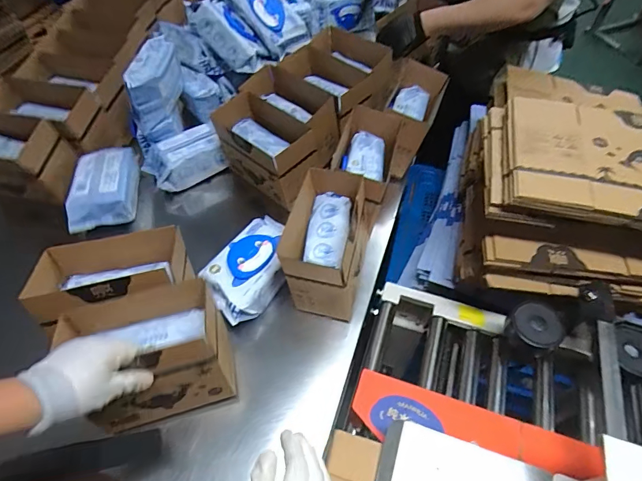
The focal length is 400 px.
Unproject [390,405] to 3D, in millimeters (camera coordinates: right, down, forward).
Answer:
(97, 230, 552)

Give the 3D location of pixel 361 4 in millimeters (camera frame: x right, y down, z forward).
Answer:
(124, -724, 1217)

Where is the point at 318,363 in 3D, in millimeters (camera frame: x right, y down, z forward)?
(-4, 211, 687)

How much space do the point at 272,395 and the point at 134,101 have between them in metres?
0.62

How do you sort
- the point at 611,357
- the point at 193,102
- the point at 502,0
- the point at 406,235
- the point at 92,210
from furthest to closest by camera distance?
the point at 406,235
the point at 193,102
the point at 502,0
the point at 92,210
the point at 611,357

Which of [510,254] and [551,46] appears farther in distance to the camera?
[551,46]

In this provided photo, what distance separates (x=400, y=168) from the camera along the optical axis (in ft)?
2.80

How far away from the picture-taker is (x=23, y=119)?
777 millimetres

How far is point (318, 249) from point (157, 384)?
0.30m

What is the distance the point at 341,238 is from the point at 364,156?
208 millimetres

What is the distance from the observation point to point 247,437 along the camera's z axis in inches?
24.62

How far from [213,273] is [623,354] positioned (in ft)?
2.04

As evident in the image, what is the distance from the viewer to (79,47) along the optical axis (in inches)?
35.24

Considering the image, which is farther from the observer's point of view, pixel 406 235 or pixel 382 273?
pixel 406 235

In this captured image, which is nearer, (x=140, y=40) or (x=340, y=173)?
(x=340, y=173)

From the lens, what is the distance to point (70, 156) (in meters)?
0.80

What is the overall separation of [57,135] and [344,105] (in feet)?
1.89

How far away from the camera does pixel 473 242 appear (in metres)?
0.70

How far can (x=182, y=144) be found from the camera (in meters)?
0.87

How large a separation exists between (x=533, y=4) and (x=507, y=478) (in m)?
0.88

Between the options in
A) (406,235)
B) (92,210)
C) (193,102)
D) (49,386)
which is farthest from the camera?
(406,235)

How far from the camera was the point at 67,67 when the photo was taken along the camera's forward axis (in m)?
0.91

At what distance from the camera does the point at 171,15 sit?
1463 mm
